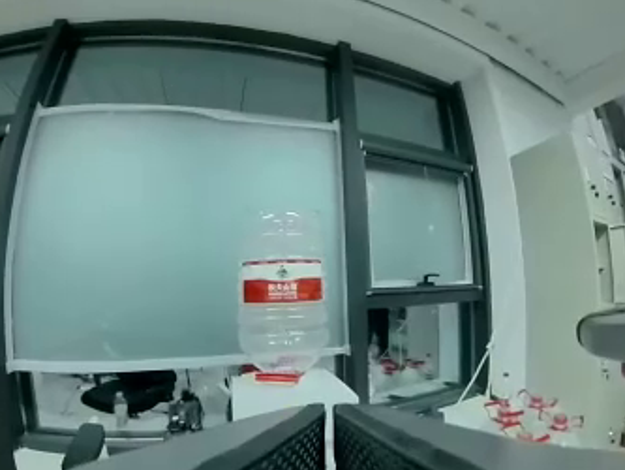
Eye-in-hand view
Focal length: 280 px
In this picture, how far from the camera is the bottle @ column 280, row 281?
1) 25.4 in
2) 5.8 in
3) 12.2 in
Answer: 1
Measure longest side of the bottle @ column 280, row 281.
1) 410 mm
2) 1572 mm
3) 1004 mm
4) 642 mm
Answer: 1
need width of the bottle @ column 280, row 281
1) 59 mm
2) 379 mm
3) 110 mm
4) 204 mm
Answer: 4
